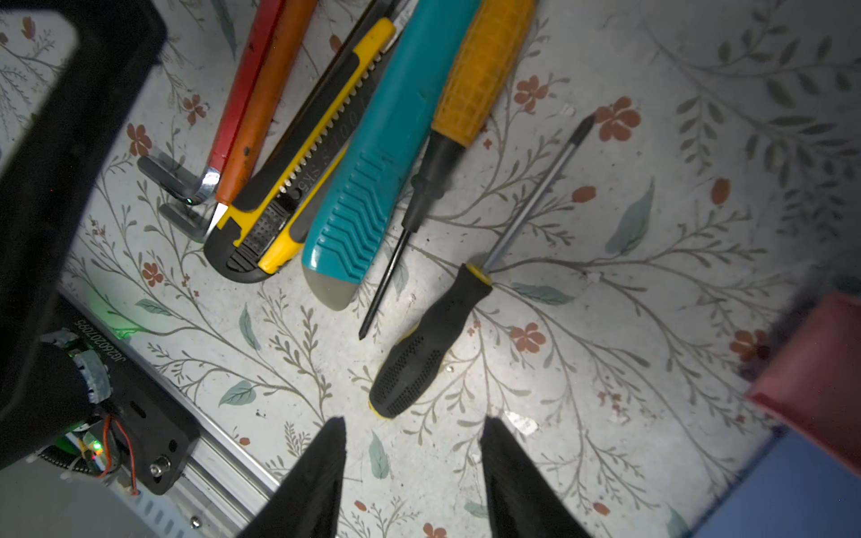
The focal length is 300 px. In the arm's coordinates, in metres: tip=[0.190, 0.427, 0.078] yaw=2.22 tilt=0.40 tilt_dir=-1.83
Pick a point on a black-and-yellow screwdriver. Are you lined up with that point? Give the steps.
Black-and-yellow screwdriver: at (410, 366)
Going straight down, the gripper lands at: (437, 363)
Offset right in the picture ≈ -0.013 m
Offset up in the picture ≈ -0.002 m
Picture right, in the arm's axes = (cos(yaw), sin(yaw)) = (cos(2.22), sin(2.22)) = (-0.605, 0.797)
Picture up, in the arm's axes = (-sin(yaw), cos(yaw)) = (-0.797, -0.605)
Move = offset right × picture right + offset up × picture up = -0.013 × (-0.605, 0.797) + (-0.002) × (-0.797, -0.605) = (0.009, -0.009) m
New position = tip + move = (0.190, 0.427) + (0.009, -0.009) = (0.199, 0.418) m
Distance to move = √(0.009² + (-0.009)²) = 0.013 m
Lined up (within 0.02 m)? 0.013 < 0.02, so yes
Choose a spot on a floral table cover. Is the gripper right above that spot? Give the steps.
Floral table cover: at (671, 245)
Going straight down, the gripper lands at: (437, 363)
Offset right in the picture ≈ 0.095 m
Offset up in the picture ≈ 0.051 m
Picture right, in the arm's axes = (cos(yaw), sin(yaw)) = (cos(2.22), sin(2.22)) = (-0.605, 0.797)
Picture up, in the arm's axes = (-sin(yaw), cos(yaw)) = (-0.797, -0.605)
Move = offset right × picture right + offset up × picture up = 0.095 × (-0.605, 0.797) + 0.051 × (-0.797, -0.605) = (-0.098, 0.045) m
New position = tip + move = (0.190, 0.427) + (-0.098, 0.045) = (0.092, 0.472) m
Distance to move = √((-0.098)² + 0.045²) = 0.108 m
Lined up (within 0.02 m)? 0.108 ≥ 0.02, so no
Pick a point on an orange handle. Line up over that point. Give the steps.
Orange handle: at (294, 19)
Going straight down, the gripper lands at: (437, 363)
Offset right in the picture ≈ -0.070 m
Offset up in the picture ≈ 0.147 m
Picture right, in the arm's axes = (cos(yaw), sin(yaw)) = (cos(2.22), sin(2.22)) = (-0.605, 0.797)
Picture up, in the arm's axes = (-sin(yaw), cos(yaw)) = (-0.797, -0.605)
Move = offset right × picture right + offset up × picture up = -0.070 × (-0.605, 0.797) + 0.147 × (-0.797, -0.605) = (-0.075, -0.145) m
New position = tip + move = (0.190, 0.427) + (-0.075, -0.145) = (0.115, 0.282) m
Distance to move = √((-0.075)² + (-0.145)²) = 0.163 m
Lined up to begin with (within 0.02 m)? 0.163 ≥ 0.02, so no
